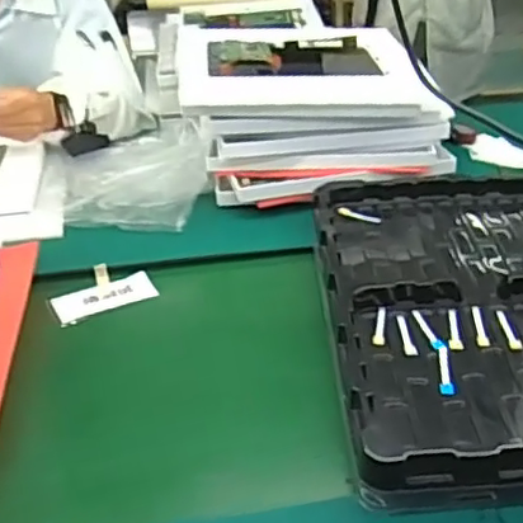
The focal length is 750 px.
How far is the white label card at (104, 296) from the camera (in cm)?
82.5
